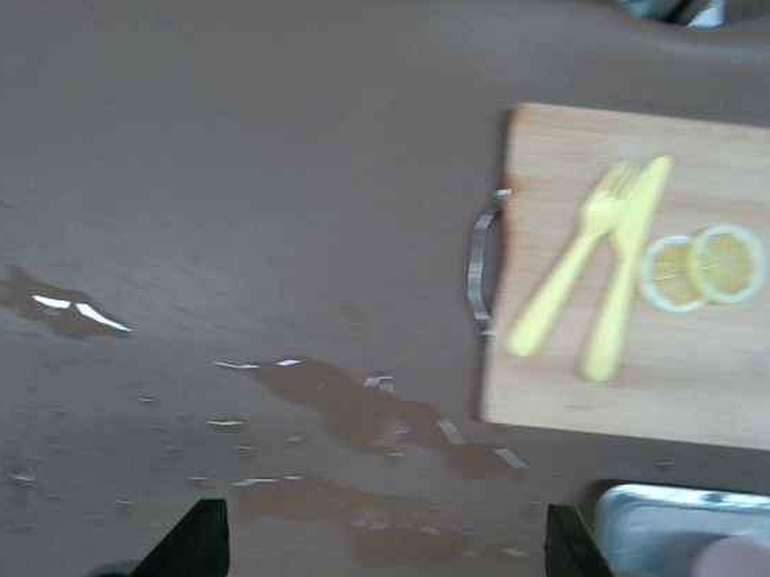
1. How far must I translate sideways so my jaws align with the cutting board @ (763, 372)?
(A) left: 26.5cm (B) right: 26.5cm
B
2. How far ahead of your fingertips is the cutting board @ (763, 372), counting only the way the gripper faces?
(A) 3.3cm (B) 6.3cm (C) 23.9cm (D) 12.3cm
C
